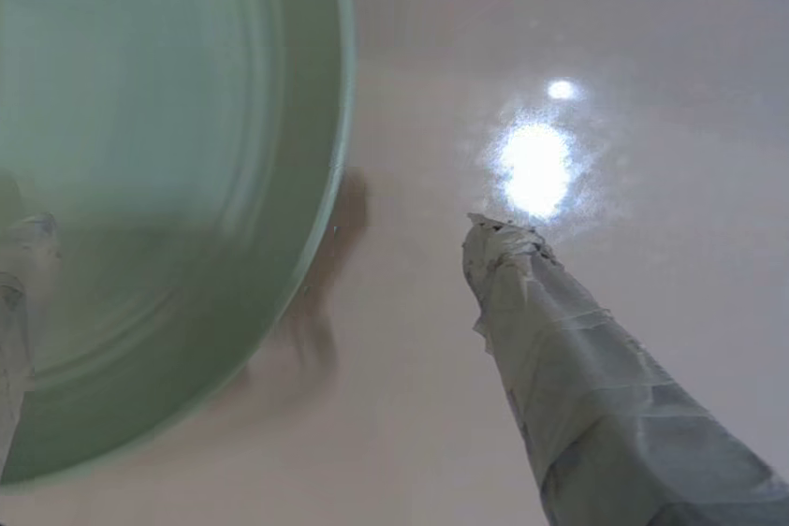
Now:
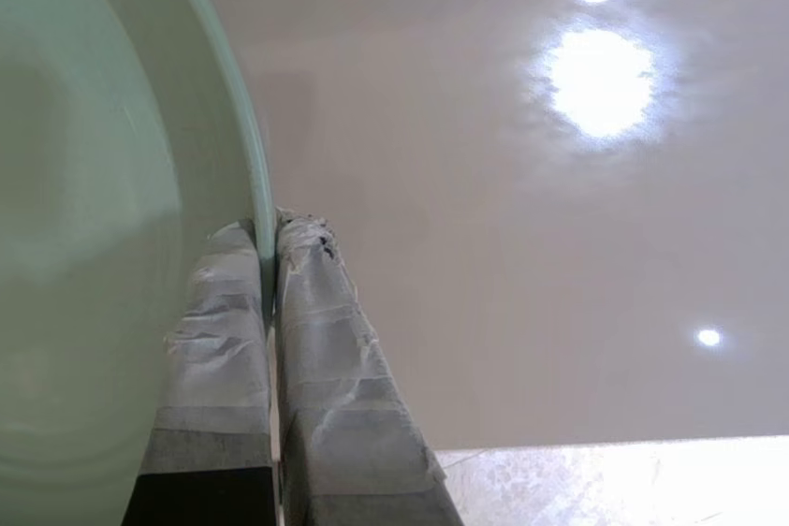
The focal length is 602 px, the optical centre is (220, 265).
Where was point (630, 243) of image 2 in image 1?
[786, 462]
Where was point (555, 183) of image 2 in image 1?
[734, 375]
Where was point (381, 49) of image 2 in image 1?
[606, 160]
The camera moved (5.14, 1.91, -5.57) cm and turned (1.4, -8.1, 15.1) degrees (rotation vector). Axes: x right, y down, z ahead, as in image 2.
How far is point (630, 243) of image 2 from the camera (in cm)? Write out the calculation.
Match in image 1: (786, 462)
Lens distortion: small
Without the rotation = (786, 462) rotated by (-1.4, 8.1, -15.1) degrees = (1019, 319)
Disparity in x = 1019 - 630 = 389 px
Pixels from centre = 1019 - 220 = 799 px
Depth = (focal length · move right - pixels from centre · move ahead) / disparity = (602 · 5.14 - 799 · (-5.57)) / 389 = (3094.28 - (-4450.43)) / 389 = 7544.71 / 389 = 19.4 cm
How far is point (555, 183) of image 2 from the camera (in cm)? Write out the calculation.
Match in image 1: (734, 375)
Lens distortion: small
Without the rotation = (734, 375) rotated by (-1.4, 8.1, -15.1) degrees = (919, 236)
Disparity in x = 919 - 555 = 364 px
Pixels from centre = 919 - 220 = 699 px
Depth = (focal length · move right - pixels from centre · move ahead) / disparity = (602 · 5.14 - 699 · (-5.57)) / 364 = (3094.28 - (-3893.43)) / 364 = 6987.71 / 364 = 19.2 cm
